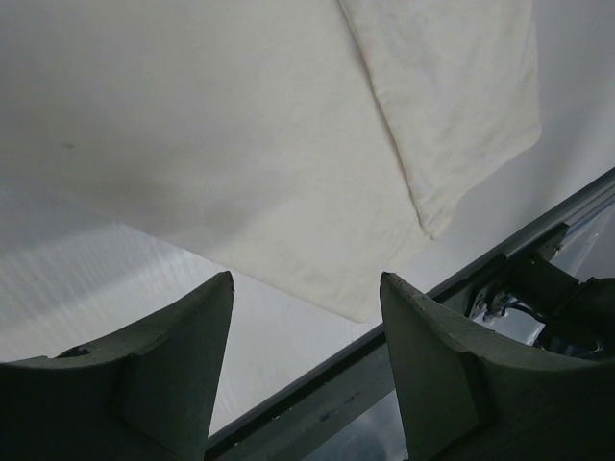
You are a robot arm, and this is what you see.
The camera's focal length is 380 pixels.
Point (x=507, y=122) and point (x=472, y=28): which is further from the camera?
Point (x=507, y=122) is the more distant one.

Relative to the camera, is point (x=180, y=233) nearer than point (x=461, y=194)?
yes

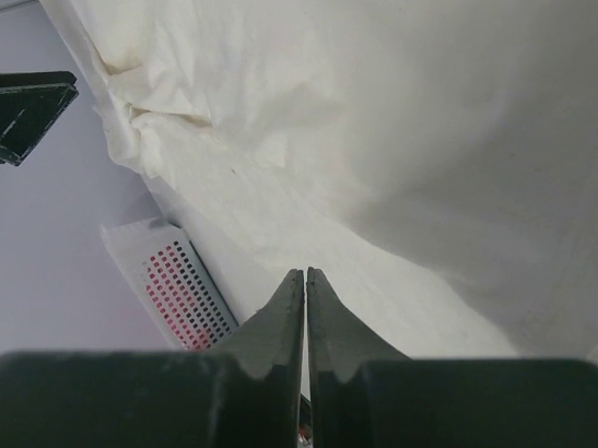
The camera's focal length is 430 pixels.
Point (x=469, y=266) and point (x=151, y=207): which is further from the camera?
Point (x=151, y=207) is the more distant one.

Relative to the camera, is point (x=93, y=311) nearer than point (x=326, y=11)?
no

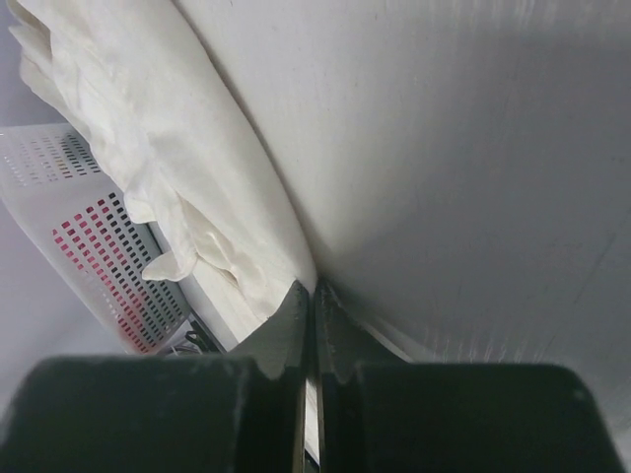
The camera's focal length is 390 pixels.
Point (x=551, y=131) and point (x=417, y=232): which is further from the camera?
Point (x=417, y=232) is the more distant one.

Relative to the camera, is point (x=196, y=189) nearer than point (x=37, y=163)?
yes

